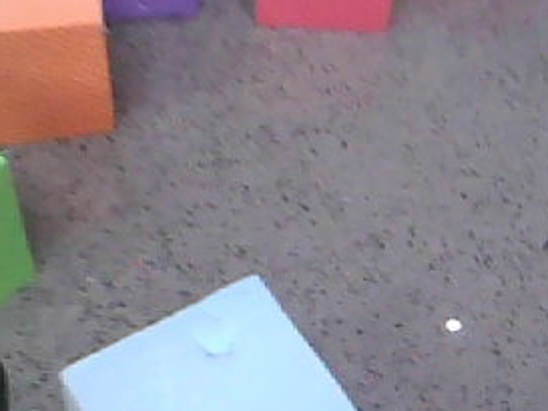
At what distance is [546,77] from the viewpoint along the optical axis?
42.3 centimetres

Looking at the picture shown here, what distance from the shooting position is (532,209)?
375 mm

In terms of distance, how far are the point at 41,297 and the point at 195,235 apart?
0.057m

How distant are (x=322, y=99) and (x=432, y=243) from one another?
8.5 cm

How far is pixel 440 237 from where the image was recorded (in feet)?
1.201

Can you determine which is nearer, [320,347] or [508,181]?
[320,347]

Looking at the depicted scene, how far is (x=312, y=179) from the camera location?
0.383 metres

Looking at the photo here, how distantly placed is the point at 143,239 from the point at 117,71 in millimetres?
91

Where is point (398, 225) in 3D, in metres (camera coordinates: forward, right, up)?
(0.369, 0.047, -0.008)

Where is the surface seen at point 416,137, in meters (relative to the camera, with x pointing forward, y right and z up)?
(0.398, 0.058, 0.028)

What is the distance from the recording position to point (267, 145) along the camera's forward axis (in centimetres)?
39.4

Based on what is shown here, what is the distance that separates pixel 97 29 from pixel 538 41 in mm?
202

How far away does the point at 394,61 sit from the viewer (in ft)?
1.402

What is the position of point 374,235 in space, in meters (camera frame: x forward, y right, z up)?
(0.366, 0.037, -0.011)

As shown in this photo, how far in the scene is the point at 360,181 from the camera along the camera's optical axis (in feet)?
1.256

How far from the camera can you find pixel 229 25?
0.440m

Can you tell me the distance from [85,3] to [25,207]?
0.256 feet

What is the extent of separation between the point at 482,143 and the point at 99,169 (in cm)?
15.3

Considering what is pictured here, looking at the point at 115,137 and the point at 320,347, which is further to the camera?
the point at 115,137

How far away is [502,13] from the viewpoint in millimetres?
450
